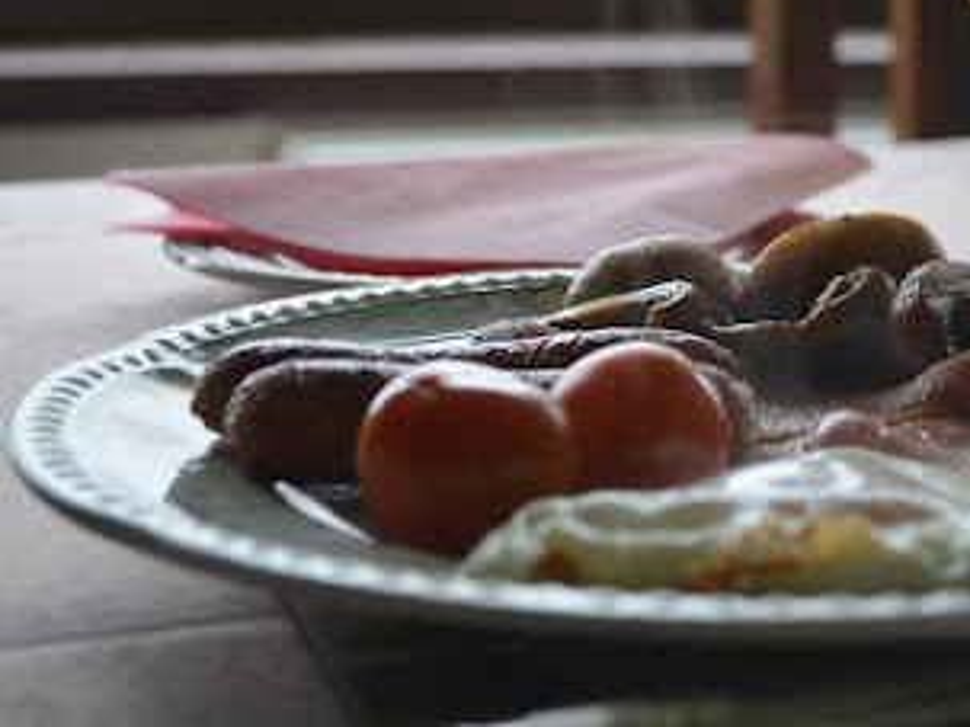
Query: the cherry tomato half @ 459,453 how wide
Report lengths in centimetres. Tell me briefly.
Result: Edge to edge, the cherry tomato half @ 459,453 spans 3.5 cm.
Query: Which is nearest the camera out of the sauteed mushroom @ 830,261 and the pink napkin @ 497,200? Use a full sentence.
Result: Looking at the sauteed mushroom @ 830,261 and the pink napkin @ 497,200, the camera sits closer to the sauteed mushroom.
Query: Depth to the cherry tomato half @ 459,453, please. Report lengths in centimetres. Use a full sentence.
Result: From the viewpoint of this photo, the cherry tomato half @ 459,453 is 55.6 cm away.
